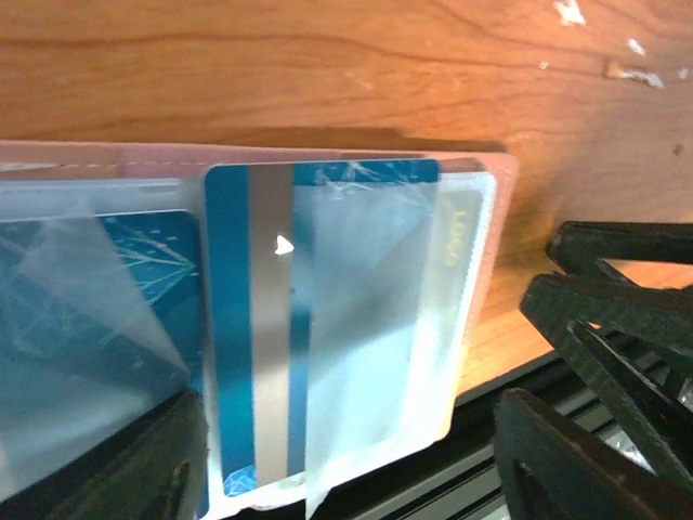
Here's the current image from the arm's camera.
The gripper should point straight at the blue credit card @ (265, 210). How far must it move in each in-plane direction?
(1) left by 2 cm, then down by 5 cm
(2) left by 2 cm, then up by 5 cm
2
